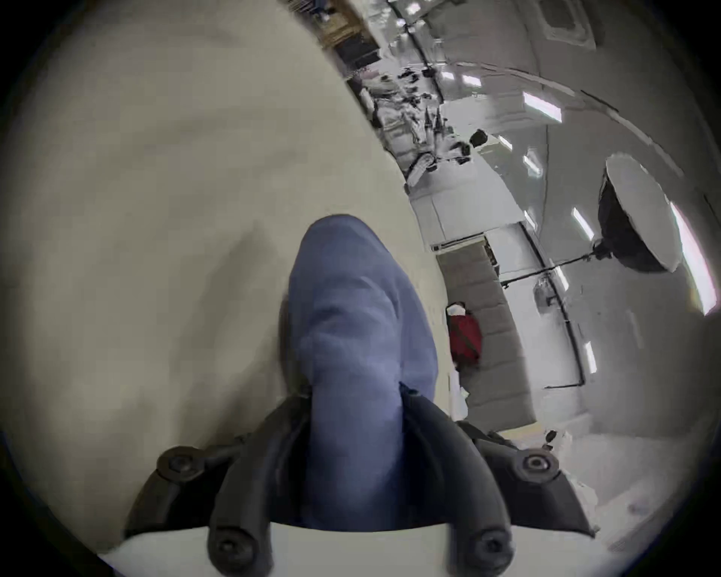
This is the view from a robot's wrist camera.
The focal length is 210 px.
What's the camera-distance offset of the point at column 471, row 327 beyond the point at column 333, row 121? Answer in a sentence.
=> Relative to the camera, the point at column 471, row 327 is deeper than the point at column 333, row 121 by 58.0 cm.
Does the point at column 430, row 221 sit beyond the 100 cm mark from the camera? Answer yes or no.
=> yes
In the actual world, the point at column 464, row 384 is how far from the point at column 460, row 206? Answer in a sentence.
=> The real-world distance between the point at column 464, row 384 and the point at column 460, row 206 is approximately 271.1 cm.
Okay, the point at column 468, row 344 versus the point at column 454, row 301: which one's closer to the camera? Answer in a sentence.
=> Comparing how far the point at column 468, row 344 and the point at column 454, row 301 are from the camera, the nearer is the point at column 468, row 344.
Could you figure out which of the point at column 460, row 206 and the point at column 464, row 384 is farther away? Answer in a sentence.
=> Comparing how far the point at column 460, row 206 and the point at column 464, row 384 are from the camera, the farther is the point at column 460, row 206.
How far does the point at column 471, row 327 sit from the point at column 430, row 221? Answer in a sentence.
=> In the real scene, the point at column 430, row 221 and the point at column 471, row 327 are separated by 241.5 cm, point to point.
